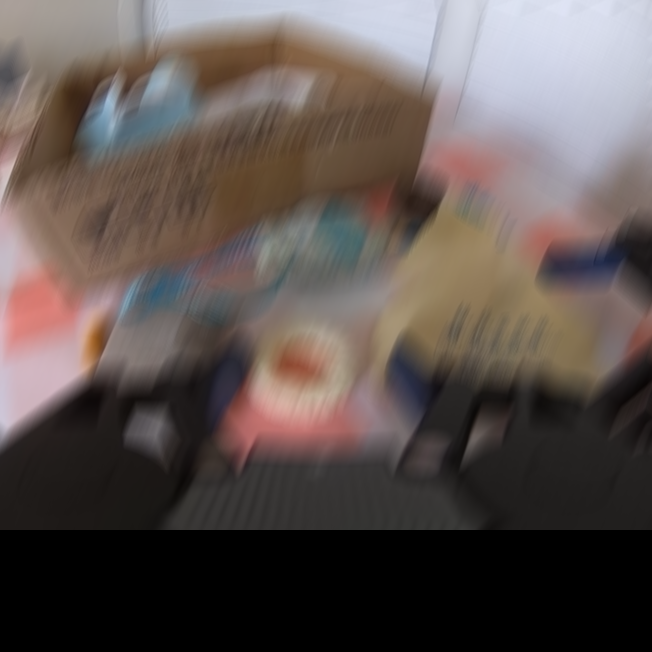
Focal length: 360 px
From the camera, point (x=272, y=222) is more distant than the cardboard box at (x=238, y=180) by 3 cm.
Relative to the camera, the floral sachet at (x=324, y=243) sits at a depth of 18 cm.
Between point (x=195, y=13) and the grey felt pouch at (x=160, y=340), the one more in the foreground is the grey felt pouch at (x=160, y=340).
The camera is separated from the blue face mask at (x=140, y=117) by 19 cm.
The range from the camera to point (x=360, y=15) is 44 cm.
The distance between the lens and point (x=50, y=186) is 12 cm.
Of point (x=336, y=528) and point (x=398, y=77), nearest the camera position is point (x=336, y=528).
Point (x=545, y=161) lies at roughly 38 cm from the camera.
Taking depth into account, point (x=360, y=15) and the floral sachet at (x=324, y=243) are 44 cm apart.
